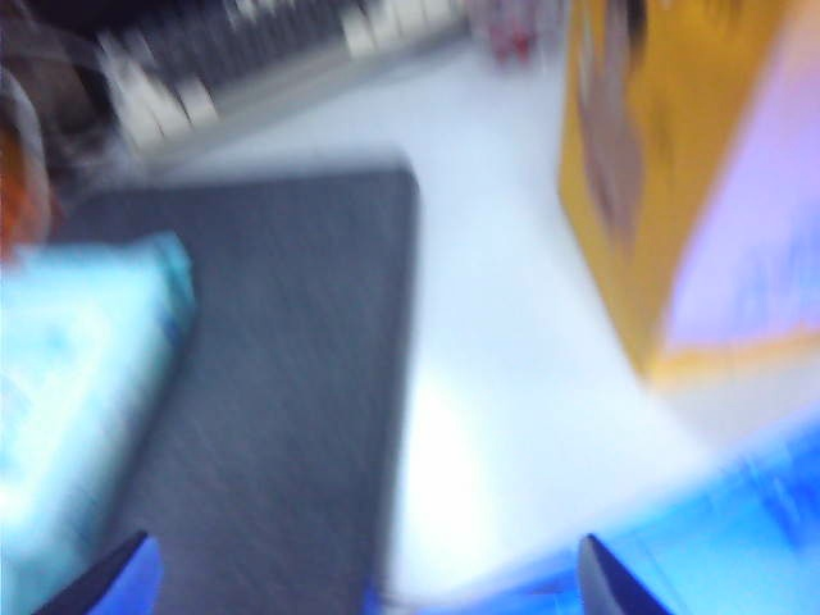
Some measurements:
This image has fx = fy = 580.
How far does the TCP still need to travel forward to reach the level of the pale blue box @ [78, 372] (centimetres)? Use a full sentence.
In the pointing direction, the distance still to close between the jaws and the pale blue box @ [78, 372] is 17.4 cm.
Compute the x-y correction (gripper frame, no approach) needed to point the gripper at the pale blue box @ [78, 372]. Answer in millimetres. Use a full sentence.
To line the gripper up with the pale blue box @ [78, 372] in its own frame, it should move 163 mm left and 90 mm down.
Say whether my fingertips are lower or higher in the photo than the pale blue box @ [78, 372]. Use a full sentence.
In the photo, the fingertips appear lower than the pale blue box @ [78, 372].
